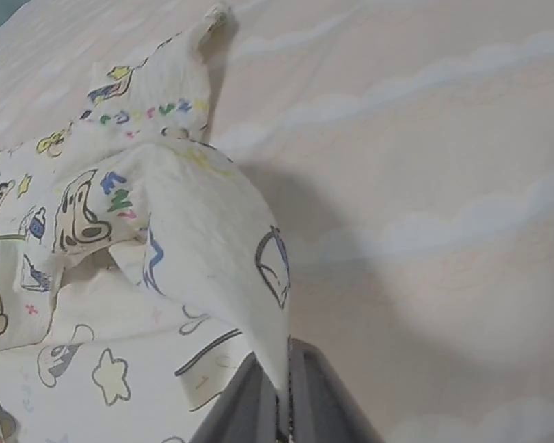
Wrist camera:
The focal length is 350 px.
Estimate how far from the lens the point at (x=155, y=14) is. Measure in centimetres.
32.3 centimetres
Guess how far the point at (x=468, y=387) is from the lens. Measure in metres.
0.100 metres
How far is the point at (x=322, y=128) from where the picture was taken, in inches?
6.5 inches
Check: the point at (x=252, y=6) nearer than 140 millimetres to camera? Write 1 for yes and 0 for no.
0
